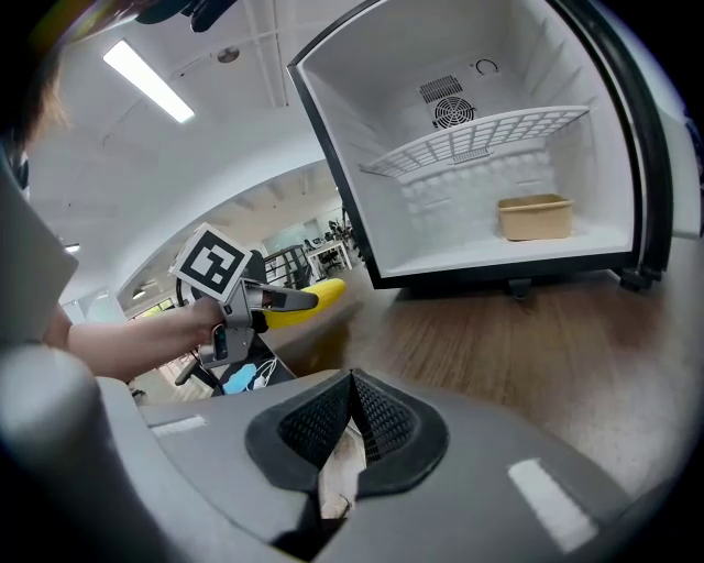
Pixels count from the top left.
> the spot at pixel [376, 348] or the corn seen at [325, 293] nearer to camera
the spot at pixel [376, 348]
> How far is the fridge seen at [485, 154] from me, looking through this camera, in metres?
0.240 metres
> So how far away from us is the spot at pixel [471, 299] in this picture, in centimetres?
20.8 centimetres
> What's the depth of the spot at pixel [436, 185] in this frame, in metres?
0.330 metres
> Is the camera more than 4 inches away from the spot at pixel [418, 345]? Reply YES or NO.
YES
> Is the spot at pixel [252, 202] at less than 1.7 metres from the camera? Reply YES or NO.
NO
